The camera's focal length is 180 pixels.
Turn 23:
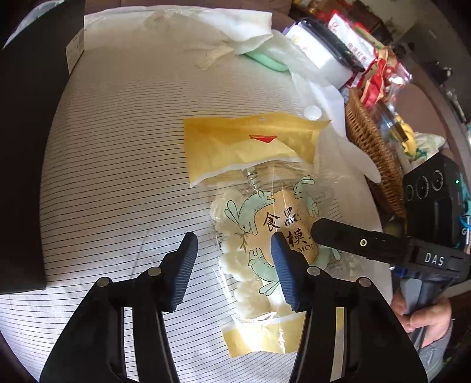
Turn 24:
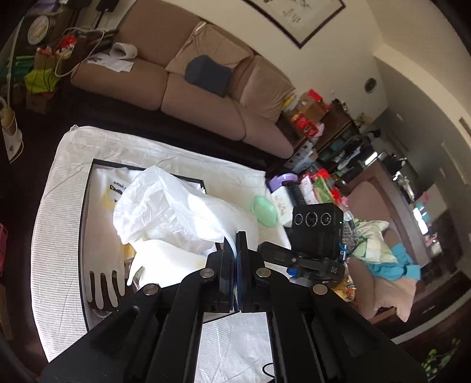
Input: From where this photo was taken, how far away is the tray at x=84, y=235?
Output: around 0.231 meters
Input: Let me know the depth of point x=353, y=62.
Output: around 1.687 meters
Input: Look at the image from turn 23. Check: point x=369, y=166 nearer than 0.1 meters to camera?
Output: no
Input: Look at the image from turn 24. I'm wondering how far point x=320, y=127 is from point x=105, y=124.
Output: around 2.526 meters
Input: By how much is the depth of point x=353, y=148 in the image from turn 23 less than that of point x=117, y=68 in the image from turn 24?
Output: 0.451 meters
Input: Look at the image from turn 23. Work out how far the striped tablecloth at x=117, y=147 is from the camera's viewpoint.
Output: around 0.133 meters
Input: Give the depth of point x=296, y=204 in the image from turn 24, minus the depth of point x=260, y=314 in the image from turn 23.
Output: 0.627 meters
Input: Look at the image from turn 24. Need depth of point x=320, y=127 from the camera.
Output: around 2.281 meters
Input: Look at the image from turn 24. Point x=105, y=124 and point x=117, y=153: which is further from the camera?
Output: point x=105, y=124
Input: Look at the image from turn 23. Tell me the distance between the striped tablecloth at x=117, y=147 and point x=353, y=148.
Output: around 0.321 meters
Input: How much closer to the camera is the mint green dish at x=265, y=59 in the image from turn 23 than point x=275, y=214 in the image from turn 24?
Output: 0.499 meters
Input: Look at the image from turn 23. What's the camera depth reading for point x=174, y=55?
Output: around 0.206 meters
